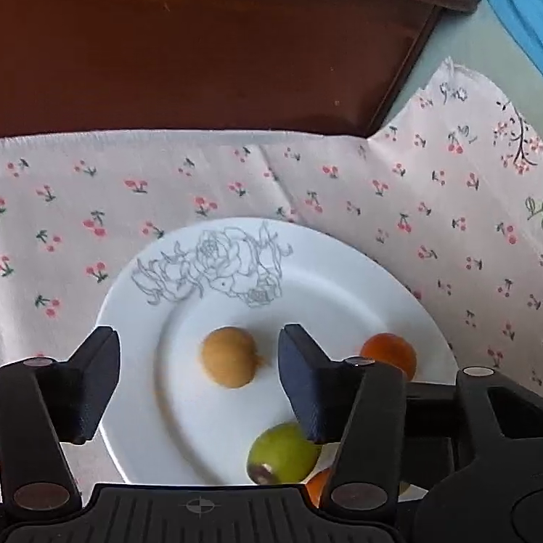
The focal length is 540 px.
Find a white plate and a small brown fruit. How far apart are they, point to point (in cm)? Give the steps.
White plate: at (316, 287), depth ≈ 30.6 cm
Small brown fruit: at (230, 356), depth ≈ 24.2 cm
Gap in the image plane ≈ 5.8 cm
Depth gap = 30.6 - 24.2 = 6.4 cm
Total distance = √(gap in the image plane² + depth gap²) = √(5.8² + 6.4²) = 8.6 cm
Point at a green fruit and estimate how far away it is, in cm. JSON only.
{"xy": [283, 454], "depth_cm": 20.4}
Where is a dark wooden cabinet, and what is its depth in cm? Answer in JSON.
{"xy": [85, 17], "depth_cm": 27.4}
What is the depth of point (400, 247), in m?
0.362
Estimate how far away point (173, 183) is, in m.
0.337
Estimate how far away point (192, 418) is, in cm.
22.9
